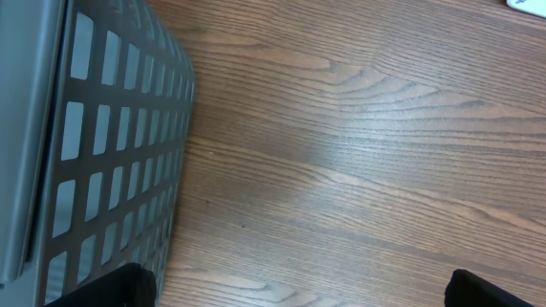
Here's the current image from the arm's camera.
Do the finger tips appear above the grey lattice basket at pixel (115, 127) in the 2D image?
No.

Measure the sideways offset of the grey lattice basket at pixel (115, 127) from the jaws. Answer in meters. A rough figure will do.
I'd say 0.10 meters to the left.

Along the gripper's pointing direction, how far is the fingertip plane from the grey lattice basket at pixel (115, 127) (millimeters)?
It's 94 millimeters.

